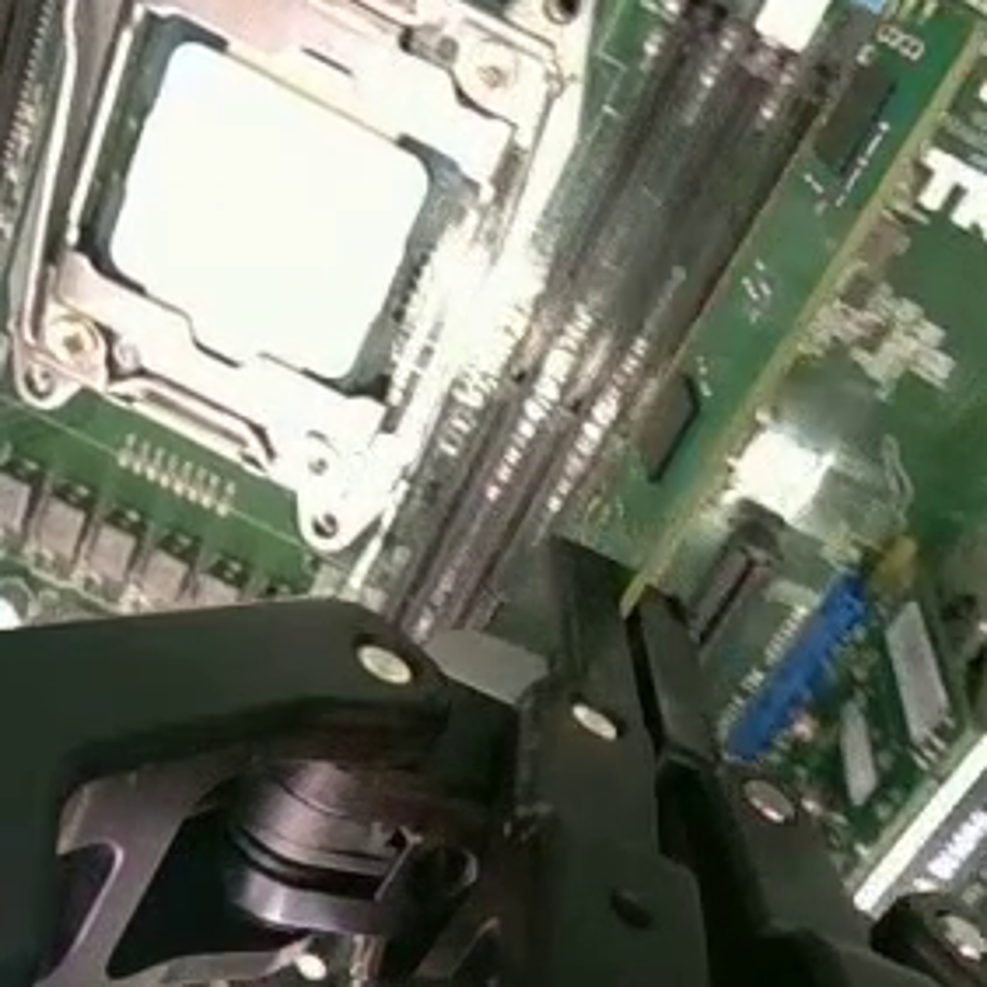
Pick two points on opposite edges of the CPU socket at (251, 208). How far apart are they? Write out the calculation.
Real size ~ 7.9 cm
Edge pixels: (44, 154), (522, 279)
Size in the image = sqrt((522 - 44)**2 + (279 - 154)**2) = 494 px
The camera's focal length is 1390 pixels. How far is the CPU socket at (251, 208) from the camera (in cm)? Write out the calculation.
Distance from the camera = focal length * real size / size in the image = 1390 * 7.9 / 494 = 22.2 cm
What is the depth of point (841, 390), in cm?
22.4
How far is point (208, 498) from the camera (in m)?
0.250
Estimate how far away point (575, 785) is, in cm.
11.7
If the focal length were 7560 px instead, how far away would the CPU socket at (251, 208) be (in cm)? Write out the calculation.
Distance from the camera = focal length * real size / size in the image = 7560 * 7.9 / 494 = 120.9 cm
